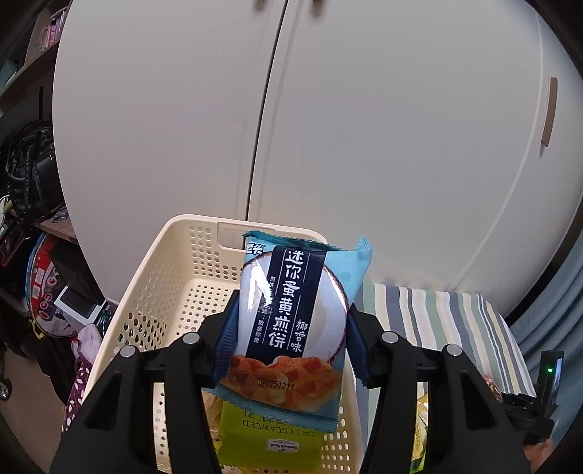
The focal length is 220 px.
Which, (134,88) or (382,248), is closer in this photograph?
(134,88)

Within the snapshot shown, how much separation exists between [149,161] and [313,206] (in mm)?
243

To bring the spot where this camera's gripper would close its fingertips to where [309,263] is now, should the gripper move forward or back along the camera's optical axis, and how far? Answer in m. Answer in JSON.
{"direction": "back", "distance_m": 0.027}

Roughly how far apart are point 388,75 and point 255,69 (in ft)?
0.491

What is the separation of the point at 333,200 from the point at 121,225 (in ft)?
1.224

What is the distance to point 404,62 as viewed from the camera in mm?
172

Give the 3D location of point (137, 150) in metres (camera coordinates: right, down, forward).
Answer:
(-0.217, -0.128, 0.251)

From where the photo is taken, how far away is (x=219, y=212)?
309mm

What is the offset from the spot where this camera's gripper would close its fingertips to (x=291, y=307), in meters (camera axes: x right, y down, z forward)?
(0.001, -0.005, -0.033)

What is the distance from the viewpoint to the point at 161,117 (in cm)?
22.6

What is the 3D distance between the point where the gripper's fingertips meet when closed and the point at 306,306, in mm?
35

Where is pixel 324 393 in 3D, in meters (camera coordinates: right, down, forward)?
(0.016, 0.072, 0.086)

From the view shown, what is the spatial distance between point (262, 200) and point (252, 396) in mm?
243

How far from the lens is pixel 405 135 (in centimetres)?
22.8

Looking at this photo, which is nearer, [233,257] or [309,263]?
[309,263]

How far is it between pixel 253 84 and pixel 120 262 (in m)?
0.444

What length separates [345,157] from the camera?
0.832 ft

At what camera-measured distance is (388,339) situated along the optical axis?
2.95 inches

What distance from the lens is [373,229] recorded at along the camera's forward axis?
0.311m

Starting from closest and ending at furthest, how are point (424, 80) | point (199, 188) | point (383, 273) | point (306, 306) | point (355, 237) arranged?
point (306, 306)
point (424, 80)
point (199, 188)
point (355, 237)
point (383, 273)

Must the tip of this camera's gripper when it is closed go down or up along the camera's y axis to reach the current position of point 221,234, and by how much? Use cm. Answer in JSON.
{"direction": "up", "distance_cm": 4.0}

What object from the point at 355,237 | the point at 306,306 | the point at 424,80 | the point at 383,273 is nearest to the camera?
the point at 306,306

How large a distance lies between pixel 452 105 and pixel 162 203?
17.04 inches

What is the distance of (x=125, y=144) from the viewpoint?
0.802 ft

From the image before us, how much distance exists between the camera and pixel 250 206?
11.84 inches

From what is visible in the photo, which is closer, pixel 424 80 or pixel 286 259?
pixel 286 259

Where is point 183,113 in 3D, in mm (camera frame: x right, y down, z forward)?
(-130, -155, 225)
